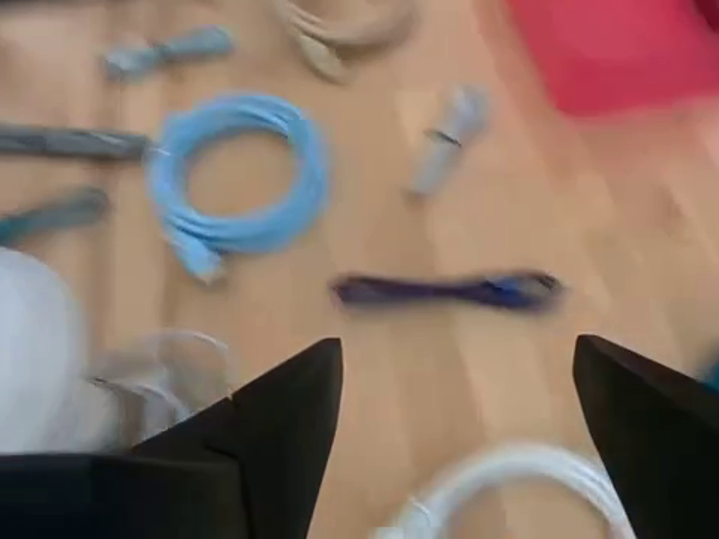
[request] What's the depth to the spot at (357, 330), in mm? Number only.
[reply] 333
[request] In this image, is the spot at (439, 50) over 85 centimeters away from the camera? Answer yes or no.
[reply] no
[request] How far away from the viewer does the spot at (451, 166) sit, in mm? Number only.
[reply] 383
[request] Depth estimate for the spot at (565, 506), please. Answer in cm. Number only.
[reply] 27.0
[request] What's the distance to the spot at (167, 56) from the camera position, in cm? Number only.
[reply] 46.1
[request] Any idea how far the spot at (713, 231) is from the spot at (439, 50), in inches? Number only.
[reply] 10.9
